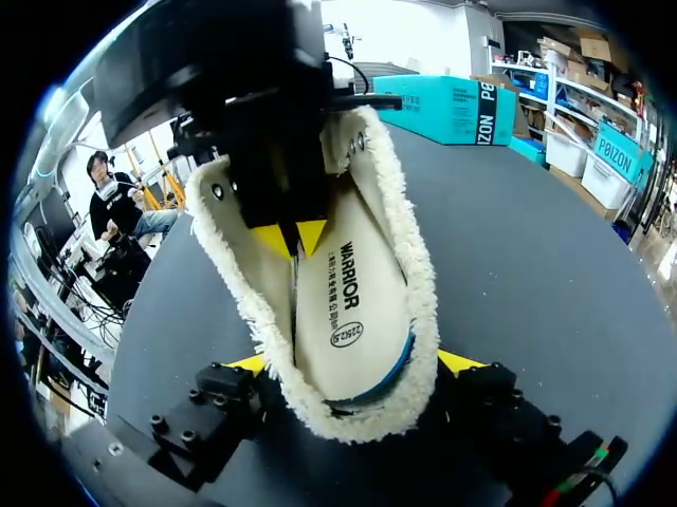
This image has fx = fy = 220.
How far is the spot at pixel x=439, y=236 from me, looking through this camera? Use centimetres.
18 cm
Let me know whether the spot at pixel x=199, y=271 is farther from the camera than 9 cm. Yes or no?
yes
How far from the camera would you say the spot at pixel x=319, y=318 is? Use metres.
0.11 m
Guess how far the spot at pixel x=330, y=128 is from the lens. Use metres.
0.10 m
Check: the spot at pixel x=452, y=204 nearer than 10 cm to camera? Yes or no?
no
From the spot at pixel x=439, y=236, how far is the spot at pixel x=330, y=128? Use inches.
5 in
